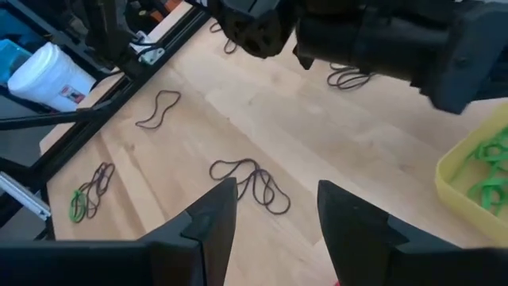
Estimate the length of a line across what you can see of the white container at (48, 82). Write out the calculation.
Real span: about 40.2 cm
Edges: (36, 101), (71, 60)
Span in the image = sqrt((71 - 36)^2 + (101 - 60)^2) = 54 px
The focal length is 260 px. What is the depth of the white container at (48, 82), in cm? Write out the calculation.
Distance = focal length * real span / span in the image = 260 * 40.2 / 54 = 193.6 cm
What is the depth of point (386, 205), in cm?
30.1
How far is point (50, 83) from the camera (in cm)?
189.4
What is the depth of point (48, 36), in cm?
209.3
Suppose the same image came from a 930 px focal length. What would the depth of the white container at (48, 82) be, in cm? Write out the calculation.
Distance = focal length * real span / span in the image = 930 * 40.2 / 54 = 692.3 cm
